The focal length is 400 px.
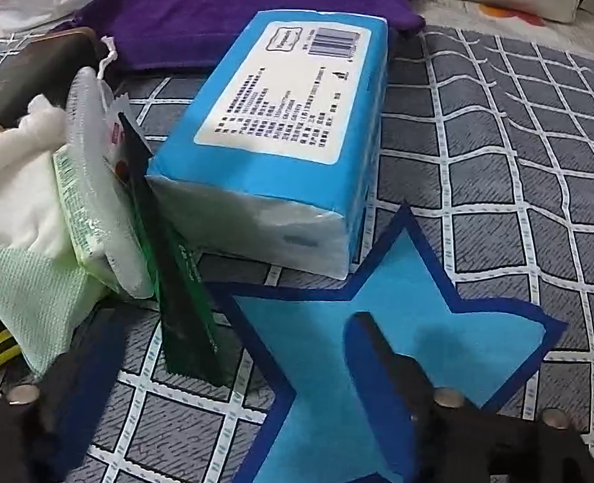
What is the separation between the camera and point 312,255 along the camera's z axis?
0.574 feet

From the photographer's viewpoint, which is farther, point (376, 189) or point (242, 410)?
point (376, 189)

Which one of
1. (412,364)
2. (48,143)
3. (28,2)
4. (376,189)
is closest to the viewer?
(412,364)

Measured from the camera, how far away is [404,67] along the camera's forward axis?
286 millimetres

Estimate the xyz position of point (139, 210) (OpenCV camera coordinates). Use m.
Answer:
(-0.058, -0.011, 0.138)

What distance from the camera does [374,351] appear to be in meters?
0.097

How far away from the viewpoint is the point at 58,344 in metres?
0.147

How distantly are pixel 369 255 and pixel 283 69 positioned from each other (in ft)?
0.335

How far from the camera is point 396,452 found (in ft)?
0.248

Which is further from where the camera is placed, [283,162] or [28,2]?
[28,2]

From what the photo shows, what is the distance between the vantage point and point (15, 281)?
0.139m

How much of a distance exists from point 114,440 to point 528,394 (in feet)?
0.592

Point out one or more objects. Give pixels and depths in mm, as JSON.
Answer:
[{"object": "blue tissue pack", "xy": [286, 137], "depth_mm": 161}]

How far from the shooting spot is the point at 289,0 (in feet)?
1.179

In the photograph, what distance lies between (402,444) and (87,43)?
32.3 centimetres

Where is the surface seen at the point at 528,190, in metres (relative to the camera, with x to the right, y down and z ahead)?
(0.132, -0.025, 0.194)

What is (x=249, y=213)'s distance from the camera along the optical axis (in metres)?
0.160

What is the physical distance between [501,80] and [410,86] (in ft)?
0.265
